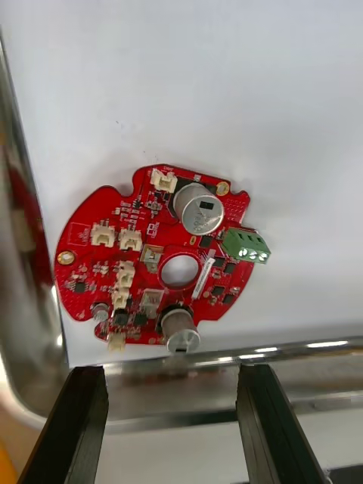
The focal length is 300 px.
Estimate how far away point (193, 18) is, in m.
0.103
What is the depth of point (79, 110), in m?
0.111
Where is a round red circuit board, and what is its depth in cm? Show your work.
Location: (136, 257)
Endpoints: (94, 334), (216, 178)
Size in pixels = √((216 - 94)² + (334 - 178)²) = 198 px
Real size ≈ 9.1 cm
Distance = focal length · real size / size in pixels = 300 · 9.1 / 198 = 13.8 cm
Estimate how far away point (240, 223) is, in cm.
13.2
